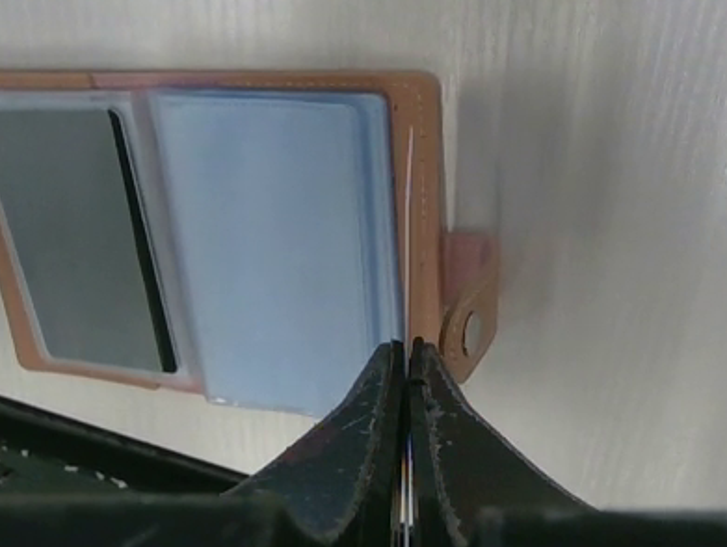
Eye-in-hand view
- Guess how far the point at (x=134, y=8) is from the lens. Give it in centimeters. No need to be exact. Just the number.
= 20
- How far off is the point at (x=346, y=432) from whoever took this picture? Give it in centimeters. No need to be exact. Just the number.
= 10
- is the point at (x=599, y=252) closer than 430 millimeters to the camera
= Yes
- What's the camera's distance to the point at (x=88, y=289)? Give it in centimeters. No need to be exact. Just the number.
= 24
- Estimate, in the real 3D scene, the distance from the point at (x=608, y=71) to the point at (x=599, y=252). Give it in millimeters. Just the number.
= 44
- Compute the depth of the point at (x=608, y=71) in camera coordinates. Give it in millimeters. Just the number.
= 158
